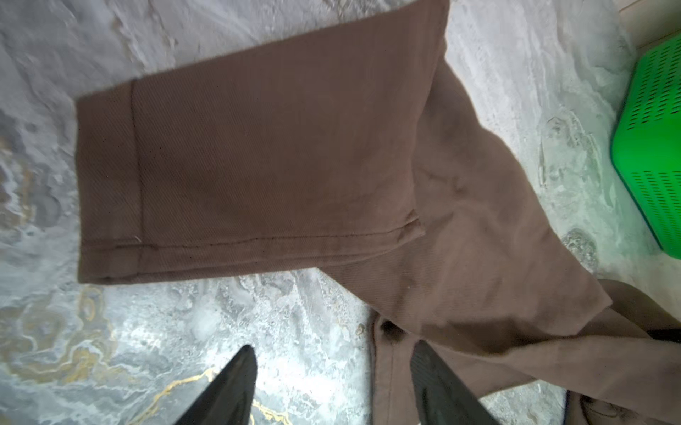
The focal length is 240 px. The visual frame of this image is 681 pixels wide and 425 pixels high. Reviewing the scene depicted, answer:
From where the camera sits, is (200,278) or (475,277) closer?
(200,278)

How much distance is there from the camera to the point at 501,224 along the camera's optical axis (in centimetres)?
22.5

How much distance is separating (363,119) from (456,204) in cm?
11.0

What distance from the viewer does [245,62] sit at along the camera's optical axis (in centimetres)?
14.6

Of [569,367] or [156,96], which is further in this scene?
[569,367]

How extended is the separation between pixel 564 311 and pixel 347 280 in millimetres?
249

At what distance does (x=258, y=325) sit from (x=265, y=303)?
1.4 cm

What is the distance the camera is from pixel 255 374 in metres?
0.094

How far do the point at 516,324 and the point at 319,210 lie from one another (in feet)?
0.774

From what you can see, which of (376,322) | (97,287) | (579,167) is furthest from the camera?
(579,167)

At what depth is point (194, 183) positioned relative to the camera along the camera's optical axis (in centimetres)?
13.8

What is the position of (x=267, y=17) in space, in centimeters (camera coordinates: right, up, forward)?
(-4.3, 12.3, 15.5)

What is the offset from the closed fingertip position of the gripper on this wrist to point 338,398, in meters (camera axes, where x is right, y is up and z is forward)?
(0.005, -0.077, 0.088)

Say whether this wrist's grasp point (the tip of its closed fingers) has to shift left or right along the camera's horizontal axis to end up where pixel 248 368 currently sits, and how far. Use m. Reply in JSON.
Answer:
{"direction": "left", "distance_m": 0.030}

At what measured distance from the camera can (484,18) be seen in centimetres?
23.5

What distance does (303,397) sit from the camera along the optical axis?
0.172 meters

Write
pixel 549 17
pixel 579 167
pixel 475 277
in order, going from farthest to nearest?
pixel 579 167, pixel 549 17, pixel 475 277

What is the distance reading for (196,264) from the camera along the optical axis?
0.458ft

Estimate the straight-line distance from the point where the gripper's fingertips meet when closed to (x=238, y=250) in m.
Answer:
0.085

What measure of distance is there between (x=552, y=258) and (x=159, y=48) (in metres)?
0.379

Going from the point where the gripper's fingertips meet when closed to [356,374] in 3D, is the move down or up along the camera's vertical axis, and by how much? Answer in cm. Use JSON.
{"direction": "down", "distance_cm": 6.4}

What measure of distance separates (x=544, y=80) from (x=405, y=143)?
0.242 meters

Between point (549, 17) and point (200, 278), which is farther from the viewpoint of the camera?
point (549, 17)

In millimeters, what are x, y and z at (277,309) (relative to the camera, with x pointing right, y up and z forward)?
(-38, -57, 163)

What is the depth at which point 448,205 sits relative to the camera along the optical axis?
20.5 cm

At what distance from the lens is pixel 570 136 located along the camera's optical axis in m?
0.302

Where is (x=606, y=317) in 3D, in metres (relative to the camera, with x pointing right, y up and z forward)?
(0.308, -0.102, 0.268)
